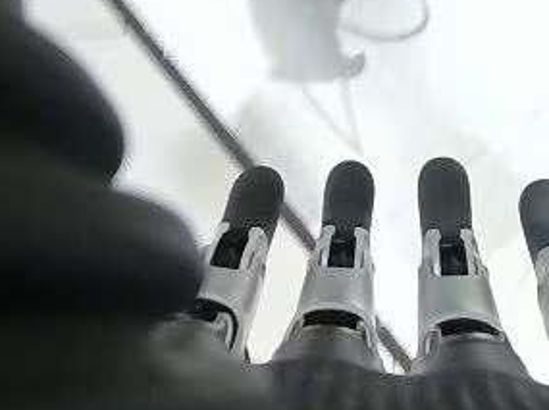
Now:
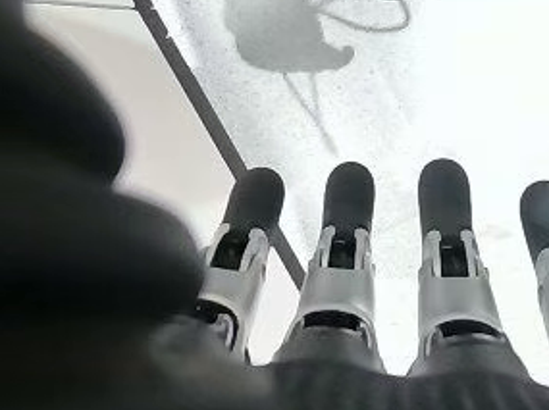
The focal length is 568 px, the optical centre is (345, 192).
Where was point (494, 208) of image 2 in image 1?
[507, 164]
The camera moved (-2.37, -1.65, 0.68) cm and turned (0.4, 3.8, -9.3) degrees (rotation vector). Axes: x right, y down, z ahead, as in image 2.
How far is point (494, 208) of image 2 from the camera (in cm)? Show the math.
Same point in image 1: (507, 164)
Lens distortion: small
Without the rotation = (507, 164) rotated by (-0.4, -3.8, 9.3) degrees = (469, 191)
Shift in x = 469 - 494 = -25 px
Pixels from centre = 469 - 345 = 124 px
Depth = (focal length * move right - pixels from centre * move ahead) / shift = (568 * (-2.37) - 124 * 0.68) / (-25) = (-1346.16 - 84.32) / (-25) = -1430.48 / (-25) = 57.2 cm
